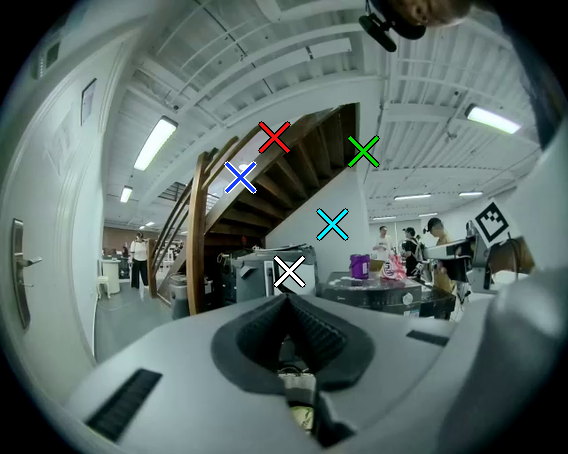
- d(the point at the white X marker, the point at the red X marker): 1.35 m
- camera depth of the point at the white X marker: 0.96 m
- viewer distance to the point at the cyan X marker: 2.04 m
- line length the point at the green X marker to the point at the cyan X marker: 1.17 m
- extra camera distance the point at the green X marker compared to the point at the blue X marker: 0.25 m
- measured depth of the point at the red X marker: 1.28 m
